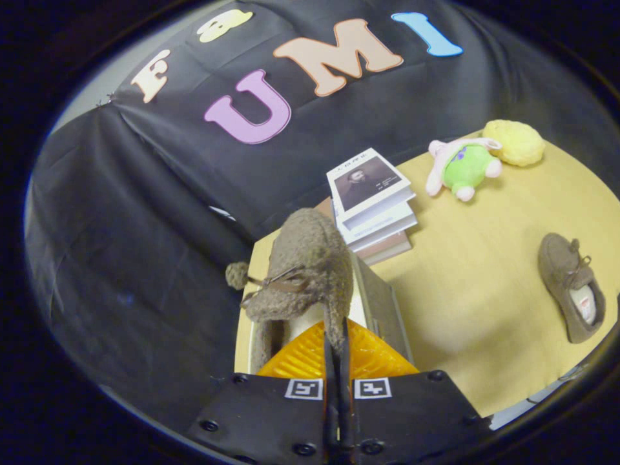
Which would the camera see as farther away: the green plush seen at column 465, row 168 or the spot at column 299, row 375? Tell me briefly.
The green plush seen at column 465, row 168, by depth.
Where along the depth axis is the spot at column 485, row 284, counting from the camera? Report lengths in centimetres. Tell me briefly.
Approximately 25.0 cm.
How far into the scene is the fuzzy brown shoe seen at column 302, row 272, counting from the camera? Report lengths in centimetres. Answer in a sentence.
I'd estimate 13.9 cm.
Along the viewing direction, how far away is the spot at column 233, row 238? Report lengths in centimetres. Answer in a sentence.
It's roughly 97.0 cm from the lens.
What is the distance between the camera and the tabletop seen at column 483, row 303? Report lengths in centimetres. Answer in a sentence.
It's about 23.3 cm away.
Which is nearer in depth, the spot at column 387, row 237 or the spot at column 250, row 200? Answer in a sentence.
The spot at column 387, row 237 is closest.
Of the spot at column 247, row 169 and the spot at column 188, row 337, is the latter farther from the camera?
no
